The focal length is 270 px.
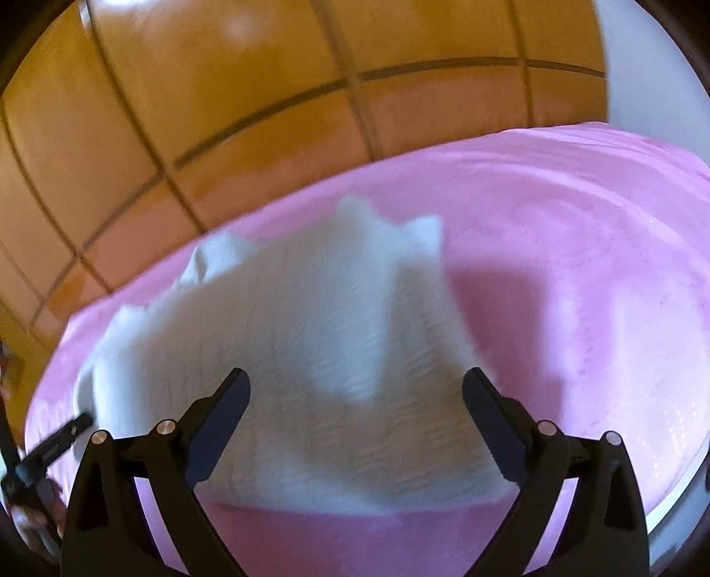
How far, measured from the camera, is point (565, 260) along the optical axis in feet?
0.57

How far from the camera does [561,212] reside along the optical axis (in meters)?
0.21

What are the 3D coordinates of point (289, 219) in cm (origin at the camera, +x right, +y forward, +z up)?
(-10.3, 41.0, 12.3)

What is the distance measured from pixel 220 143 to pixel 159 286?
0.29 m

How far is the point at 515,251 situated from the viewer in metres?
0.20

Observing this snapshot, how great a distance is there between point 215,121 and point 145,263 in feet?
1.26

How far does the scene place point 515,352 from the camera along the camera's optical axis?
5.83 inches

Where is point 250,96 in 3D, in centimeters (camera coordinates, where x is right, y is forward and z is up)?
(-18.3, 35.8, 35.3)

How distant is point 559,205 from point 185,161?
596mm

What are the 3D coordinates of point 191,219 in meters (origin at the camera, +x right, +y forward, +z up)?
(-0.346, 0.490, 0.169)

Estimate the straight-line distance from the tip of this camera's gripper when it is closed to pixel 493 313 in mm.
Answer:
107

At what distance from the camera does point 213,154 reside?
414 millimetres

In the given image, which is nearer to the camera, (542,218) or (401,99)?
(542,218)

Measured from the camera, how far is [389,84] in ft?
1.27

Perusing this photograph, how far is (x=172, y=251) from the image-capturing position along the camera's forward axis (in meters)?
0.53

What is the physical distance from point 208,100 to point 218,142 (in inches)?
3.41

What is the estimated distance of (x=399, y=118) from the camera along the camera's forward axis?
1.435 feet

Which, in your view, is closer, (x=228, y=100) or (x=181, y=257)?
(x=228, y=100)

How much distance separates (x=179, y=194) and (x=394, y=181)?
0.42 meters

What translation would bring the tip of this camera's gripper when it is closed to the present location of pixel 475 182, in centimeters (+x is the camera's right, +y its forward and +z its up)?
(15.7, 18.2, 18.8)

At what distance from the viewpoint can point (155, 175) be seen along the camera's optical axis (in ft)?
1.32

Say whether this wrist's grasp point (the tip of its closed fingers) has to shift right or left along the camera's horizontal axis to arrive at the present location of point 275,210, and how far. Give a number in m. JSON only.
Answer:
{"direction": "left", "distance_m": 0.140}

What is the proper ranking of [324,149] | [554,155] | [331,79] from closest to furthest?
[554,155]
[331,79]
[324,149]

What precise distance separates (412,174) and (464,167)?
8.3 cm

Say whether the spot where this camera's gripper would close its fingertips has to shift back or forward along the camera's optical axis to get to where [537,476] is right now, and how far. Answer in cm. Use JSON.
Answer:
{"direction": "back", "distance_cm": 8.3}

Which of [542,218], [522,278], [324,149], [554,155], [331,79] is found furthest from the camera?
[324,149]

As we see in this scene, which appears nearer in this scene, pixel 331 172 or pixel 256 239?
pixel 256 239
